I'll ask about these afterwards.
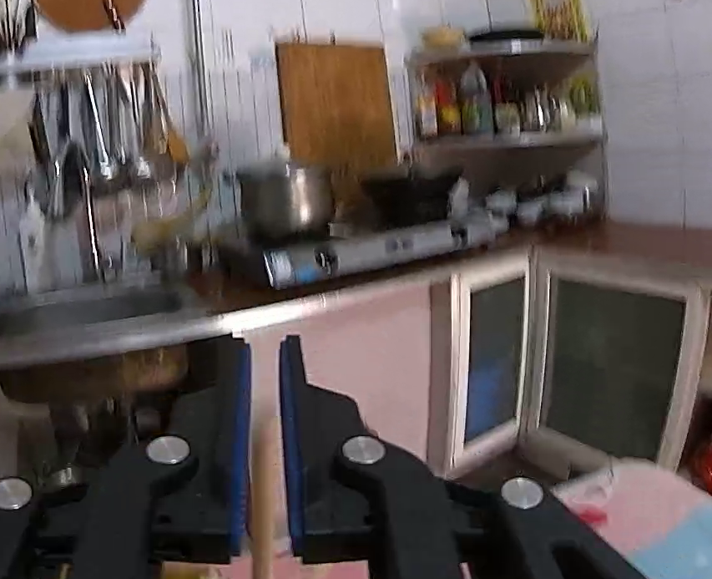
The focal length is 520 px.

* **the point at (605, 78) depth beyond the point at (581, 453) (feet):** 0.8
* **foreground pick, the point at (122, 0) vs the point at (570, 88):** point at (122, 0)
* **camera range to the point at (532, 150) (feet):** 6.5
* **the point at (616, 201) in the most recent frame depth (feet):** 5.8
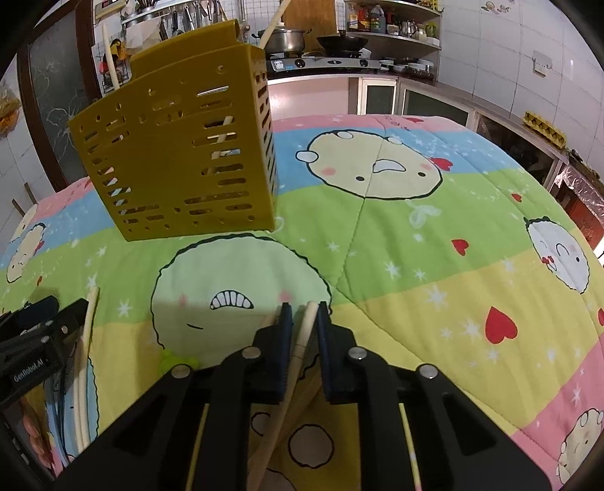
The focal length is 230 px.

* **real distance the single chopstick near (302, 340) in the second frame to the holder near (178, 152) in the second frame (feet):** 0.4
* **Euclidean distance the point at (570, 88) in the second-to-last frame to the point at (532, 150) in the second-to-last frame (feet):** 1.0
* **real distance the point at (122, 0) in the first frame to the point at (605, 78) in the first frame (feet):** 5.6
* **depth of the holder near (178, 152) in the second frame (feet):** 0.4
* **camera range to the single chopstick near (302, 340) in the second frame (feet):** 0.4
